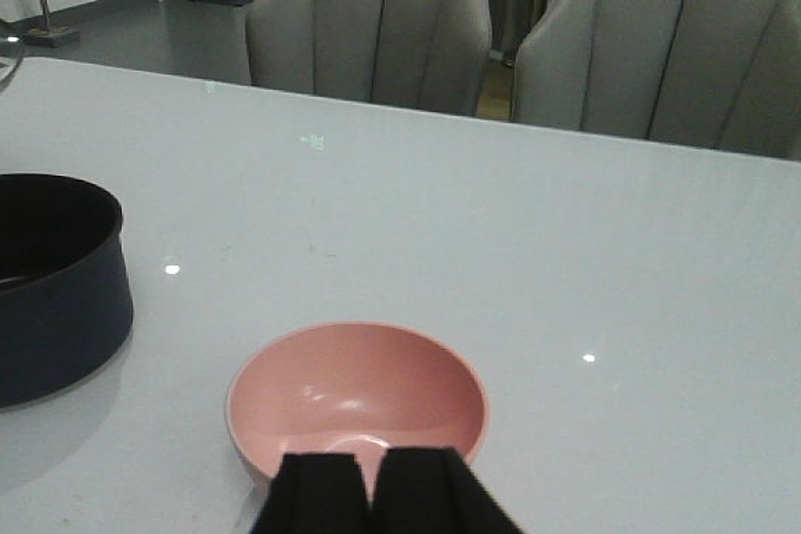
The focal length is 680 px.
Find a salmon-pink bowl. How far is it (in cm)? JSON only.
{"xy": [347, 388], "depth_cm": 40.7}
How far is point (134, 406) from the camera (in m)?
0.429
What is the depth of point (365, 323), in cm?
40.2
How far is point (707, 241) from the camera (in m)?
0.599
